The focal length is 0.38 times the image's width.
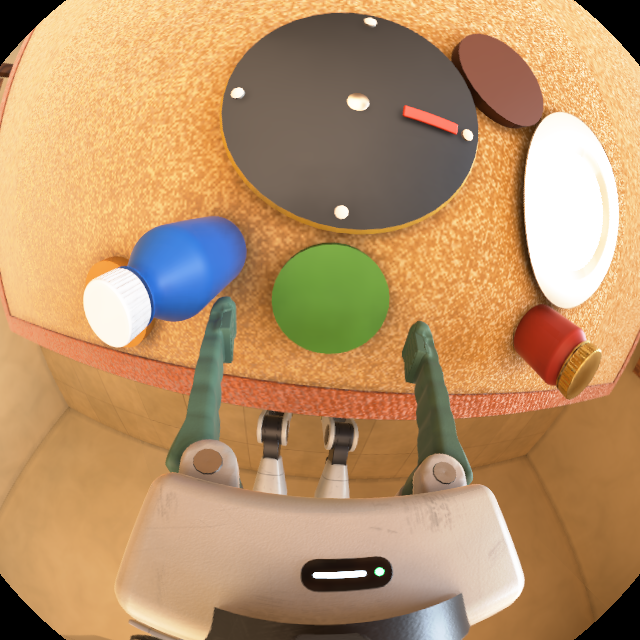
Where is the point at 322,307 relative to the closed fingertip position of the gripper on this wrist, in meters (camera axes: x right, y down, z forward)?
(0.000, -0.016, 0.026)

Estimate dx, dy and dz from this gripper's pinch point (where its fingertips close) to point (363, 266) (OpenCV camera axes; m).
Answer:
(0.032, -0.047, 0.010)

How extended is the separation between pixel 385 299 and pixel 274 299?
92mm

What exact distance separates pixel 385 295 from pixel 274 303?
0.092m

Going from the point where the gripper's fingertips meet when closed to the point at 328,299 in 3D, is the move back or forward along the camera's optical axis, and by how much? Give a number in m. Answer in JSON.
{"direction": "forward", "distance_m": 0.022}

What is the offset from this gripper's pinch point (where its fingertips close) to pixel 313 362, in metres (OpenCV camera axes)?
(-0.009, 0.036, 0.065)

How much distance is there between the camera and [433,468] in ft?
0.216

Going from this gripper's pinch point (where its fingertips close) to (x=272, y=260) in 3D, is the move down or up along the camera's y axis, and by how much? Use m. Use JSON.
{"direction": "up", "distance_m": 0.055}

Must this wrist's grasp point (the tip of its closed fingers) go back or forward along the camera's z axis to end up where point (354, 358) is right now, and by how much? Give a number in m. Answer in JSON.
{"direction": "forward", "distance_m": 0.063}

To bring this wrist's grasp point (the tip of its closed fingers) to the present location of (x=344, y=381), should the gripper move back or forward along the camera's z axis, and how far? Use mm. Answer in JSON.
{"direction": "forward", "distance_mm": 76}

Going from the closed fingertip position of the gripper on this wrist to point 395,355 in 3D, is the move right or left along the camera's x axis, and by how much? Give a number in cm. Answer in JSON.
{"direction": "right", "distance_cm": 7.4}

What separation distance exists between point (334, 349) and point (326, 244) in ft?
0.306

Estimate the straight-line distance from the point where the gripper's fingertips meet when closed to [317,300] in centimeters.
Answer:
3.2

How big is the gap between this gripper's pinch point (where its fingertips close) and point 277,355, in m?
0.081

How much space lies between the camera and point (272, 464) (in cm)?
62.1

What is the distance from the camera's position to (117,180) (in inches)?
6.06

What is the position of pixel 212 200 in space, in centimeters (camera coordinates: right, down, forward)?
(-8.8, -9.8, 17.2)

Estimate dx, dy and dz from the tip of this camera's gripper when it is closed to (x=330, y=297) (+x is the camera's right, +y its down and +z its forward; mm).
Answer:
(6, -24, 22)

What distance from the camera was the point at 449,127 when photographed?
125 millimetres

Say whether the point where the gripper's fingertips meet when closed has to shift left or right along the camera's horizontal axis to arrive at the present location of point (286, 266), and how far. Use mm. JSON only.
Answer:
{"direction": "left", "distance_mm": 28}
